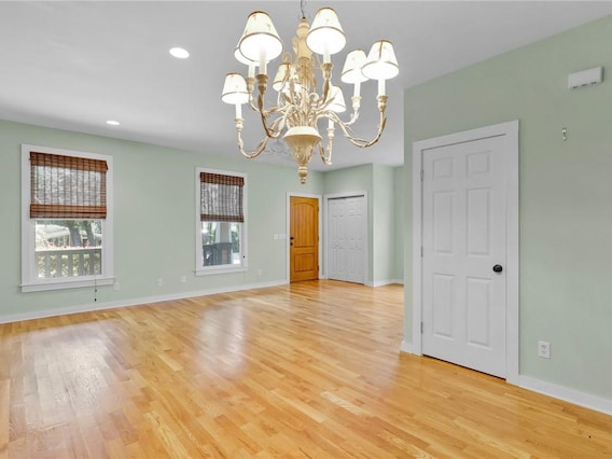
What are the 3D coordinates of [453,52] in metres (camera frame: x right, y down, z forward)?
(1.23, -1.47, 2.73)

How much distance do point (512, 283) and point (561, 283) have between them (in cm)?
33

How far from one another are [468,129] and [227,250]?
5099 mm

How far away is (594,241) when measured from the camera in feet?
7.50

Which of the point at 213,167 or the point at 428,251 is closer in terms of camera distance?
the point at 428,251

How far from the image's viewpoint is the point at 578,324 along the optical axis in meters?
2.36

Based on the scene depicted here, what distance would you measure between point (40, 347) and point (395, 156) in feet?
20.2

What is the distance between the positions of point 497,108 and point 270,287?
552 centimetres

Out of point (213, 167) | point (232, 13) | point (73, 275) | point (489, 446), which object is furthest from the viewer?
point (213, 167)

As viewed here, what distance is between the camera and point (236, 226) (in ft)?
22.7

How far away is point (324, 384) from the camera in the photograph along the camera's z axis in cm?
270

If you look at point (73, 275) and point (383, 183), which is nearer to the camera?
point (73, 275)

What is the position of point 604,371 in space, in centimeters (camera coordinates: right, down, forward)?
(207, 98, 225)

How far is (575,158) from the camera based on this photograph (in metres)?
2.37

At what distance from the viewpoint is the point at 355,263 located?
7631 mm

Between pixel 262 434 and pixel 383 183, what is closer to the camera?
pixel 262 434

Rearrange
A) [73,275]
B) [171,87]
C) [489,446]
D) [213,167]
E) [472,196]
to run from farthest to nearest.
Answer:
[213,167]
[73,275]
[171,87]
[472,196]
[489,446]

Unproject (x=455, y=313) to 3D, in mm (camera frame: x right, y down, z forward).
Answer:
(1383, 773, 3029)

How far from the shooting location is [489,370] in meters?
2.80

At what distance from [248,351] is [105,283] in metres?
3.22

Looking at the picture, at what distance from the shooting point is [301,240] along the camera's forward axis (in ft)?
26.2

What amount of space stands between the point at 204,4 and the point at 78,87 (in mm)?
2125

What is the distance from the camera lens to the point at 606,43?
2248 millimetres
